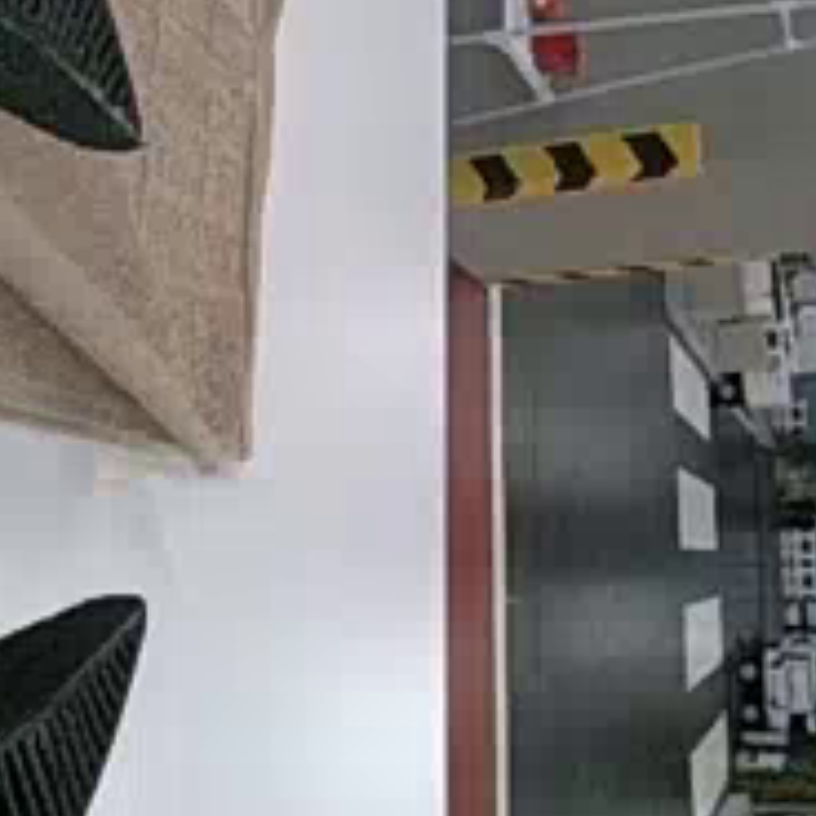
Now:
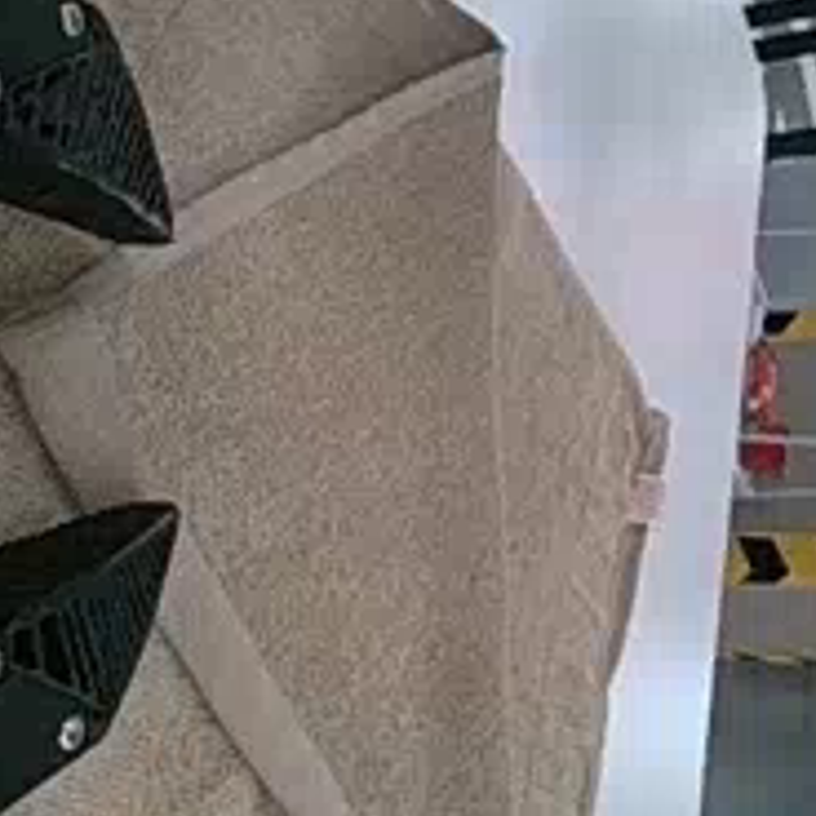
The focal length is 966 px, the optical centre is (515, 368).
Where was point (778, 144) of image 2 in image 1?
out of view
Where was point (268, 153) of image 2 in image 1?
out of view
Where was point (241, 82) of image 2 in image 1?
out of view
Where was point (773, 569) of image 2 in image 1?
[582, 173]
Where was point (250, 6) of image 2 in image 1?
out of view
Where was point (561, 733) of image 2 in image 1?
[197, 55]
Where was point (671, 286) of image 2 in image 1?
out of view
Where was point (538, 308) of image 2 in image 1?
out of view
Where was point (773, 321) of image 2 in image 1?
out of view
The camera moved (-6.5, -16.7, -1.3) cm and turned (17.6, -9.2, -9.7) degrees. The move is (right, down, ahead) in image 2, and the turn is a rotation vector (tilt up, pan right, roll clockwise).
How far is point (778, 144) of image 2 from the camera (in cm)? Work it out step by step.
Same point in image 1: out of view, so can't triangulate
Estimated depth ≈ 220.3 cm
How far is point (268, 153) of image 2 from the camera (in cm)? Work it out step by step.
Same point in image 1: out of view, so can't triangulate
Estimated depth ≈ 24.7 cm
